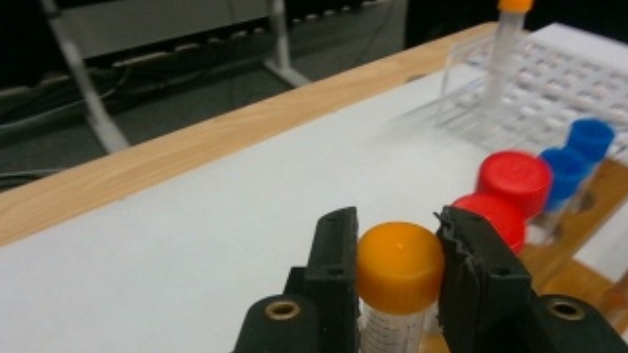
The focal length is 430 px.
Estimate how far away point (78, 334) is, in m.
0.23
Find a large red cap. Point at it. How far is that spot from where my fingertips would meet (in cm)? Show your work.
Where the fingertips would meet: at (394, 258), depth ≈ 11.4 cm
Large red cap: at (515, 176), depth ≈ 12.2 cm
Forward = object depth - fingertip depth = 12.2 - 11.4 = 0.8 cm
Right of the fingertips ≈ 3.6 cm
Down from the fingertips ≈ -2.3 cm
Total distance = √(forward² + right² + down²) = √(0.8² + 3.6² + (-2.3)²) = 4.3 cm
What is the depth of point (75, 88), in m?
1.70
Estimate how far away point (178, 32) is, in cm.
154.6
